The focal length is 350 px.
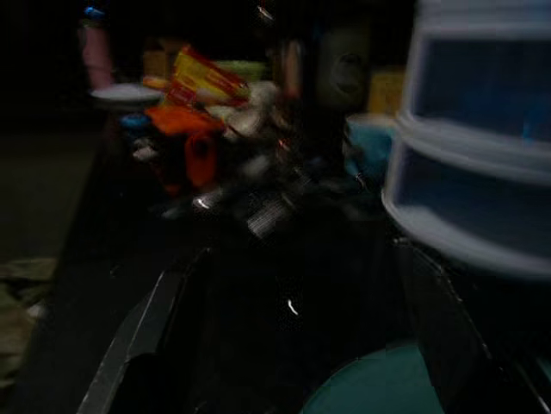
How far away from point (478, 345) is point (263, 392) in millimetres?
205

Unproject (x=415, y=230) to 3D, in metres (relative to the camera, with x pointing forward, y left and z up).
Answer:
(0.347, -0.139, -0.027)

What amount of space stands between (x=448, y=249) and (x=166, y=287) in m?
0.308

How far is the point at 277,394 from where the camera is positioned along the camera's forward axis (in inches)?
9.40

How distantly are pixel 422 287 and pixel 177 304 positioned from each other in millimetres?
63

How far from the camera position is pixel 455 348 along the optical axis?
0.077 metres

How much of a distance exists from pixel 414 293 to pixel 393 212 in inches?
10.98

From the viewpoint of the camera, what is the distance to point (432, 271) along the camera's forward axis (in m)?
0.088

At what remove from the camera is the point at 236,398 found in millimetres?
235

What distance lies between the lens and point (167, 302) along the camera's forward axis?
0.257 feet

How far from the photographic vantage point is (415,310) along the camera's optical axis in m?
0.101

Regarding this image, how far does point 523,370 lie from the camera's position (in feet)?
0.201

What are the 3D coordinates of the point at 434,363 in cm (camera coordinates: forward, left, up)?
(8.7, -4.0, -4.0)

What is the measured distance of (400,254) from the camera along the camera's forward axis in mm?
109
